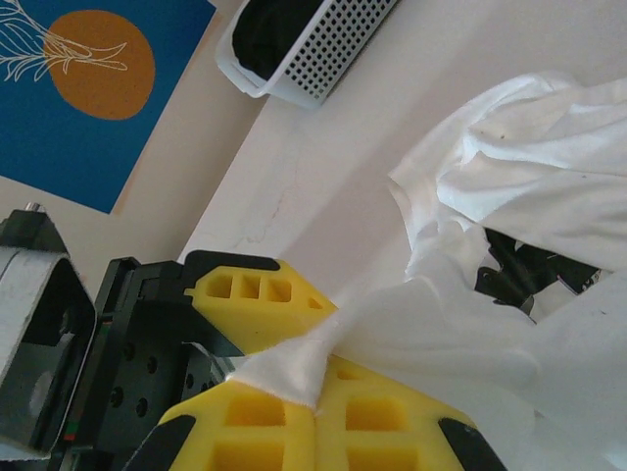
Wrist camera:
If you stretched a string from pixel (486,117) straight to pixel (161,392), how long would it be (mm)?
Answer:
323 millimetres
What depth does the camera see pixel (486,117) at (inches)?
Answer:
13.1 inches
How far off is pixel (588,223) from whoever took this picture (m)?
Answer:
0.246 metres
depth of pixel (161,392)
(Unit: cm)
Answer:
15.3 centimetres
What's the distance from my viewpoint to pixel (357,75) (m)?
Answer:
0.537 metres
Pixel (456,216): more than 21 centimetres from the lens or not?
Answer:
yep
